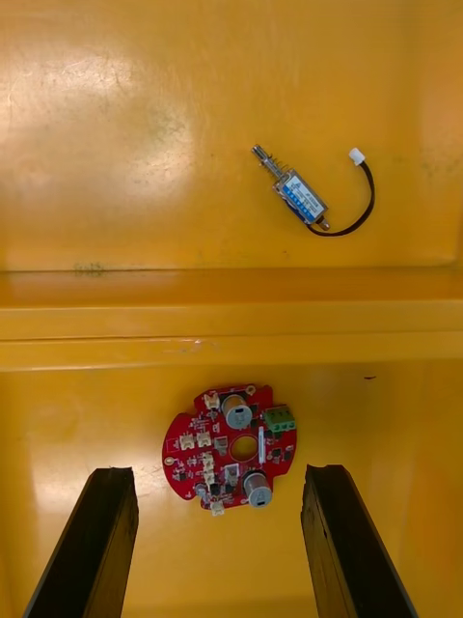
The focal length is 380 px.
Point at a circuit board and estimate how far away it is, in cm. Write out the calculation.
Pixel: (206, 454)
Edge pixels: (163, 459), (295, 440)
Span in the image = √((295 − 163)² + (459 − 440)²) = 133 px
Actual span ≈ 9.0 cm
Distance from the camera = focal length × actual span ÷ span in the image = 380 × 9.0 ÷ 133 = 25.7 cm
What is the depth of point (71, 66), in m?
0.201
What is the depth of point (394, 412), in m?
0.263
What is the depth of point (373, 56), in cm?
20.7
